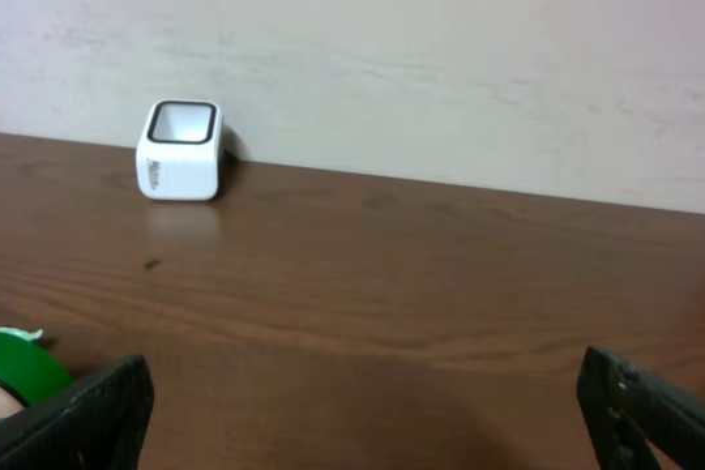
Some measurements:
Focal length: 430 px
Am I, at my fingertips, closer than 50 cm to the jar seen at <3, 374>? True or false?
True
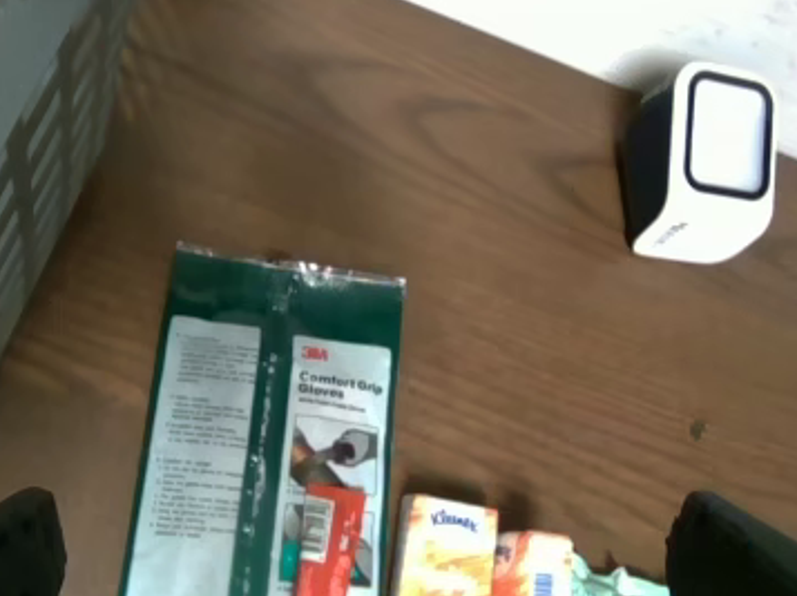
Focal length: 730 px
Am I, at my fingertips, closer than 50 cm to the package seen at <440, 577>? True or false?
True
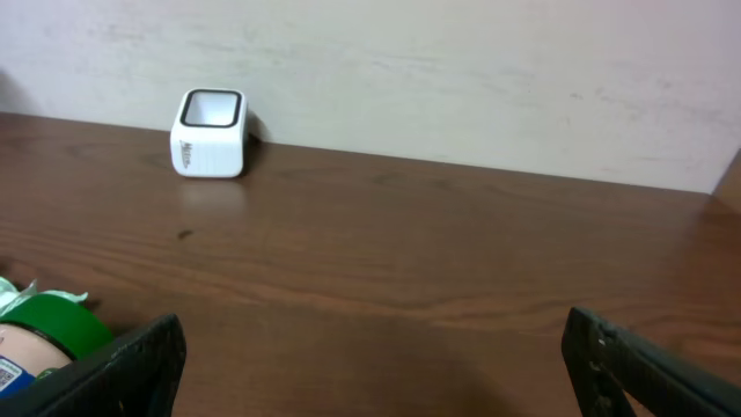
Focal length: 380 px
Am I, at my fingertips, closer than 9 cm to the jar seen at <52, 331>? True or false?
False
